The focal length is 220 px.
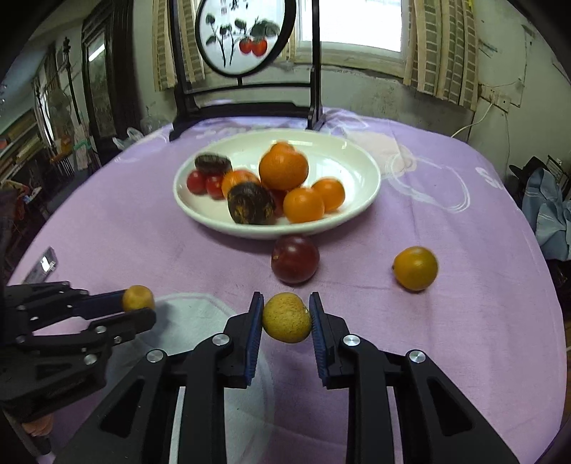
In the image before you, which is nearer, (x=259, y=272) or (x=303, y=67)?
(x=259, y=272)

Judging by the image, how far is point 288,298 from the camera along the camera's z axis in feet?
0.353

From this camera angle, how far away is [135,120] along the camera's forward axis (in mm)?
1106

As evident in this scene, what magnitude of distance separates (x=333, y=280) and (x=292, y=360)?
0.250 feet

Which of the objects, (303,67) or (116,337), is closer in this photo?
(116,337)

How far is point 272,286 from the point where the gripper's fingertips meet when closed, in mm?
53

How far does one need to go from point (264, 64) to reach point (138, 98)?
4.680 feet

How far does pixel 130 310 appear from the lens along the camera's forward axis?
127 mm

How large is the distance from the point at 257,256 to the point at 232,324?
0.112 metres

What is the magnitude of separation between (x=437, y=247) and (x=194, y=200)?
280mm

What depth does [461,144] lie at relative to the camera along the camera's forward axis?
1.259 ft

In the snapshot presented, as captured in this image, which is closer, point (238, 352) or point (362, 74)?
point (238, 352)

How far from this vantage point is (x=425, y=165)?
300 millimetres

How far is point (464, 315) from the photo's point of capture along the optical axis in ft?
0.463

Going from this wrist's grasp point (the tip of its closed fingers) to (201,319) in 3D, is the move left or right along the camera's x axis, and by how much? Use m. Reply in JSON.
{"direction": "left", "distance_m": 0.069}

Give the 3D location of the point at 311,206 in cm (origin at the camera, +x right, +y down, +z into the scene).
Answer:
(2.2, -3.2, 18.8)

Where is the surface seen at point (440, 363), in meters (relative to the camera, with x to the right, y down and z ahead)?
(0.119, 0.094, 0.120)

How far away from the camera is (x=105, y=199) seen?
0.940 ft

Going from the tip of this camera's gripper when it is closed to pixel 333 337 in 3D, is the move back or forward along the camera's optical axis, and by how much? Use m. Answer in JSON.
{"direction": "back", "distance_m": 0.048}

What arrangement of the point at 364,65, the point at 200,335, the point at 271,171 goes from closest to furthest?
the point at 200,335, the point at 271,171, the point at 364,65

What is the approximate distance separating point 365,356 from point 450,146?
52.4cm

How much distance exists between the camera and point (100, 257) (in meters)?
0.202

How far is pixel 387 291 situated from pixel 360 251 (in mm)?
48

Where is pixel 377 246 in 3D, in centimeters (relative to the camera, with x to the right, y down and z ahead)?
(9.0, 0.4, 20.5)

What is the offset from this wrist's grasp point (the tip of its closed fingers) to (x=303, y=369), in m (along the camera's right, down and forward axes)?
(0.010, 0.050, 0.004)

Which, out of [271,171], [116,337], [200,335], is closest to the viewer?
[116,337]

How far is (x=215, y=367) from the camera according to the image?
2.45 inches
